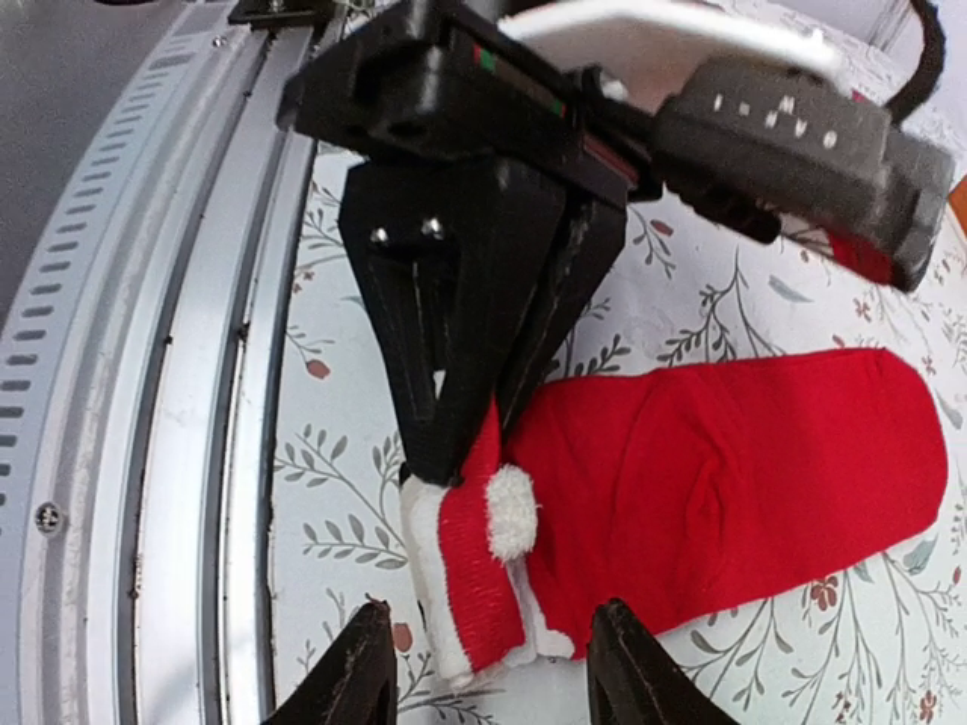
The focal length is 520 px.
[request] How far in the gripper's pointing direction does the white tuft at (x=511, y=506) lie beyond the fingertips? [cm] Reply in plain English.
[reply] The axial distance from the jaws to the white tuft at (x=511, y=506) is 2.4cm.
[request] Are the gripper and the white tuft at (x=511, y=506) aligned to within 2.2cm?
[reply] Yes
